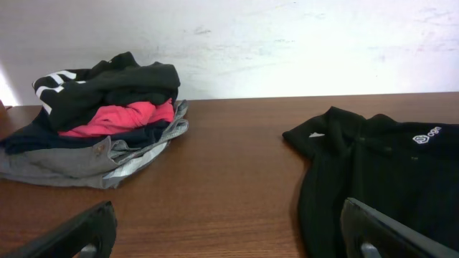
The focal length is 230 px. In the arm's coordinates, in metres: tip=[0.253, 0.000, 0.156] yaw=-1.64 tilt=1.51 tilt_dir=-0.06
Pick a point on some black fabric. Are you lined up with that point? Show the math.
Black fabric: at (118, 83)
Going straight down, the gripper lands: below the image
Gap right in the image ≈ -0.180 m
Gap up in the image ≈ 0.290 m
Image right, in the arm's axes = (cos(yaw), sin(yaw)) = (cos(-1.64), sin(-1.64)) = (-0.069, -0.998)
Image up, in the arm's axes = (-sin(yaw), cos(yaw)) = (0.998, -0.069)
Move = gap right × image right + gap up × image up = -0.180 × (-0.069, -0.998) + 0.290 × (0.998, -0.069) = (0.302, 0.160) m
Target = tip + move = (0.253, 0.000) + (0.302, 0.160) = (0.555, 0.160) m
Length of the move = √(0.302² + 0.160²) = 0.342 m
Lined up (within 0.02 m)? 0.342 ≥ 0.02, so no
